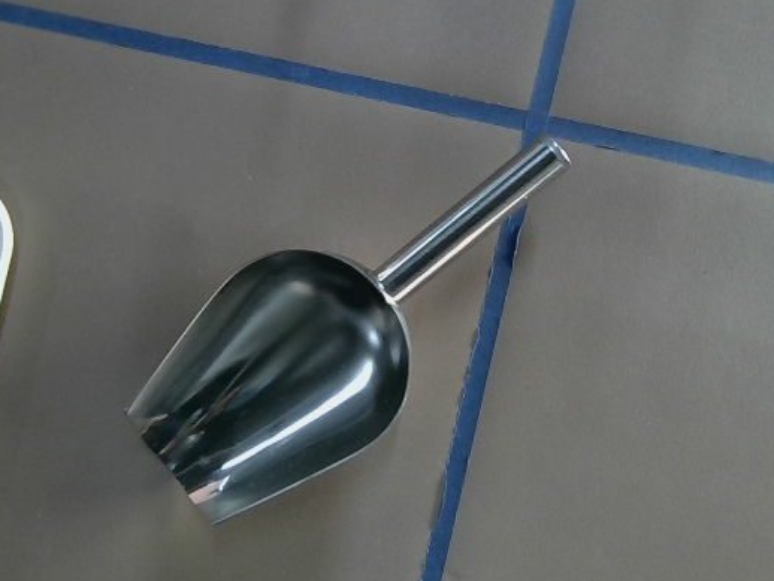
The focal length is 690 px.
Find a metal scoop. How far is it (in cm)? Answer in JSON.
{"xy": [283, 378], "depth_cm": 31.6}
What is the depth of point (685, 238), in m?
0.337
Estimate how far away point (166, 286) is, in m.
0.352
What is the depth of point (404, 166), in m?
0.345
